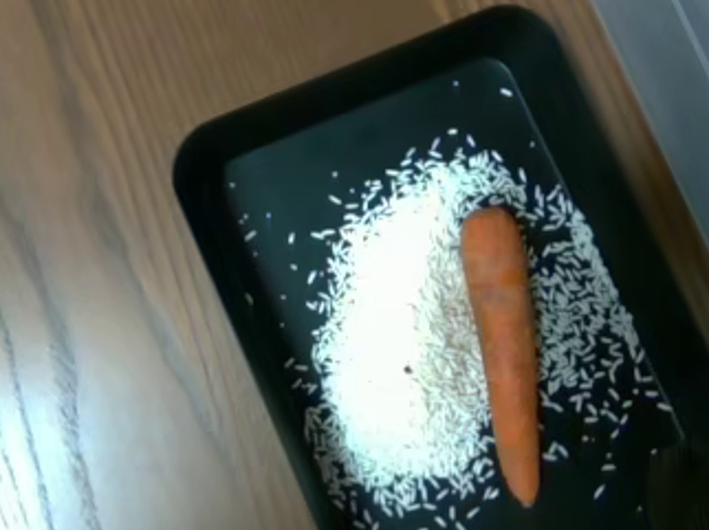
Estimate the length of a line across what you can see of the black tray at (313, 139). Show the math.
Actual span ≈ 20.1 cm
Edges: (281, 436), (669, 273)
Span in pixels = √((669 − 281)² + (436 − 273)²) = 421 px
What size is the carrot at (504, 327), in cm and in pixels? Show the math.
Actual span ≈ 13.8 cm
Edges: (488, 210), (530, 504)
Span in pixels = √((530 − 488)² + (504 − 210)²) = 297 px
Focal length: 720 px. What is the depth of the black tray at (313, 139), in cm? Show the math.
Depth = focal length × actual span ÷ span in pixels = 720 × 20.1 ÷ 421 = 34.4 cm
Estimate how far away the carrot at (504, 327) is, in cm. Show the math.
Depth = focal length × actual span ÷ span in pixels = 720 × 13.8 ÷ 297 = 33.5 cm
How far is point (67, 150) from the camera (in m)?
0.351
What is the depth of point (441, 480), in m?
0.335
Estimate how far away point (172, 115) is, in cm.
35.5
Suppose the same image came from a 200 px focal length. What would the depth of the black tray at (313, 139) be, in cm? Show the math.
Depth = focal length × actual span ÷ span in pixels = 200 × 20.1 ÷ 421 = 9.5 cm
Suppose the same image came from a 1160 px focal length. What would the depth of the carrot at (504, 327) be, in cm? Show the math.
Depth = focal length × actual span ÷ span in pixels = 1160 × 13.8 ÷ 297 = 53.9 cm
